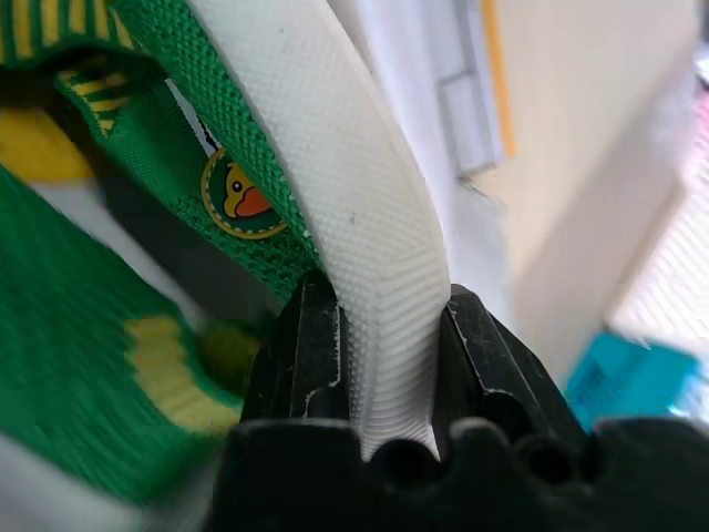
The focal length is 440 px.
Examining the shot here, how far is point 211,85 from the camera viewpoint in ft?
0.25

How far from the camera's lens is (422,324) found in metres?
0.07

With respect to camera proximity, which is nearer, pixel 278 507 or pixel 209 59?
pixel 278 507

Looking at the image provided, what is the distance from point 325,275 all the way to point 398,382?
0.076 feet

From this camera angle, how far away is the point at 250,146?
7.7 cm

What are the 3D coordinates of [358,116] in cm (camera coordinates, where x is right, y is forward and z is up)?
(0.2, 7.4, 2.5)

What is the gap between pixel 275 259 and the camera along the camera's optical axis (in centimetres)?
10.1

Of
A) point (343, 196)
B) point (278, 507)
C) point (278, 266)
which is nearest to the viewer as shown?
point (278, 507)

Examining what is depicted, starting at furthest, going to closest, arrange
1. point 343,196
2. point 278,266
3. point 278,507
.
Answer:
point 278,266, point 343,196, point 278,507

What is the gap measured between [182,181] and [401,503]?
8.9cm

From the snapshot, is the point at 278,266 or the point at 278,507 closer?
the point at 278,507

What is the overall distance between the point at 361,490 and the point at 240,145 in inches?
2.33

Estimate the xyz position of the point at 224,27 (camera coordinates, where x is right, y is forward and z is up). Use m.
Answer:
(-0.021, 0.071, 0.039)

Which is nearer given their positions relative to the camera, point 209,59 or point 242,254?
point 209,59

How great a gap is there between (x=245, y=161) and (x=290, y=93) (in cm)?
1.6

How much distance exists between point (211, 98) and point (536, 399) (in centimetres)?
7.2

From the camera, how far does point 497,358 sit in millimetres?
67

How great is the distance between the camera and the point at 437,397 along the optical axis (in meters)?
0.08

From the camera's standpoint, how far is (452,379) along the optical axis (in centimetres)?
7.0

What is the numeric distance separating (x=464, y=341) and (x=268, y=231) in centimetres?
5.0

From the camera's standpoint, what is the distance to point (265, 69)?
7.1cm

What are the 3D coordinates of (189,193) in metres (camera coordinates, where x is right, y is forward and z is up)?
(-0.039, 0.107, 0.018)

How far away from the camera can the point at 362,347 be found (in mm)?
73
